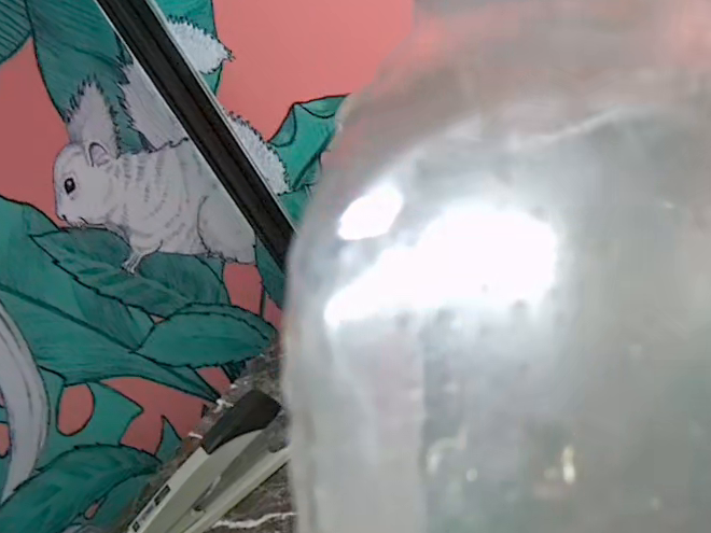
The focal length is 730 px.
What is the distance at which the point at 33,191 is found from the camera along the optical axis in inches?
32.65

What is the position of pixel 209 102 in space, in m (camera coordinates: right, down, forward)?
(-0.144, -0.167, 0.931)

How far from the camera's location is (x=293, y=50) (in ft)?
2.705

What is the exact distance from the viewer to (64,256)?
842 mm

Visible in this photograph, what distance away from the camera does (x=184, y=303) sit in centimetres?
92.1

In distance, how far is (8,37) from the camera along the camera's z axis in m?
0.831

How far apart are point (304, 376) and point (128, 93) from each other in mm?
884

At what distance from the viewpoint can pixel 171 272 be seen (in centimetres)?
91.5

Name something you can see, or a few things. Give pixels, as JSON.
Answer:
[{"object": "clear plastic bottle", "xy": [594, 381]}]

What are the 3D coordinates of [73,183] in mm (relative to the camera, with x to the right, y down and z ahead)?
(-252, -71, 855)

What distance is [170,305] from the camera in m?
0.911

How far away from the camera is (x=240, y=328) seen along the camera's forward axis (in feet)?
3.179
